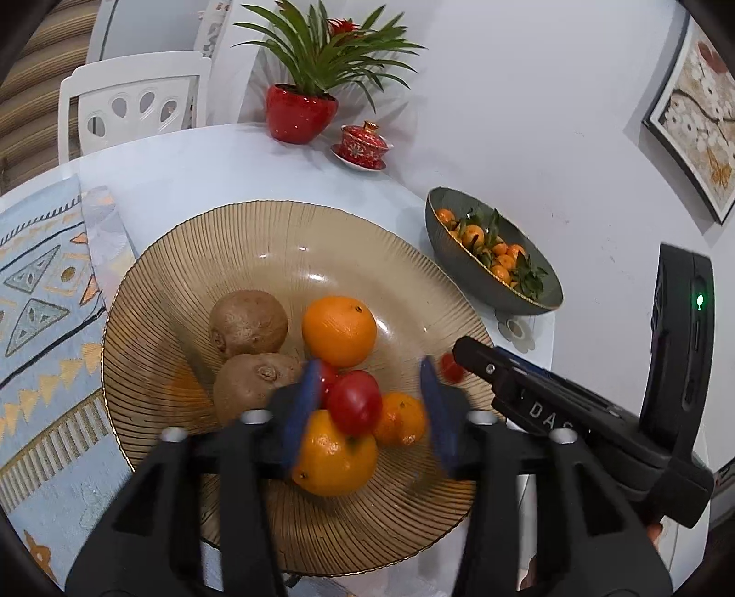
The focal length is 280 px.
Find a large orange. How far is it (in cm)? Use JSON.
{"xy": [338, 328], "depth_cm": 19.4}
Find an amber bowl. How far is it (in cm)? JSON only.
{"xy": [297, 251], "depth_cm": 25.0}
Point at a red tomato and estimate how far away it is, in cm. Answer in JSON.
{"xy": [448, 369], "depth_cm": 20.5}
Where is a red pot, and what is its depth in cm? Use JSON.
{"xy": [294, 117], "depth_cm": 45.9}
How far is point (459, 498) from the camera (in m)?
0.126
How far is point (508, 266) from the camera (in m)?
0.424
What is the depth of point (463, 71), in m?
0.395
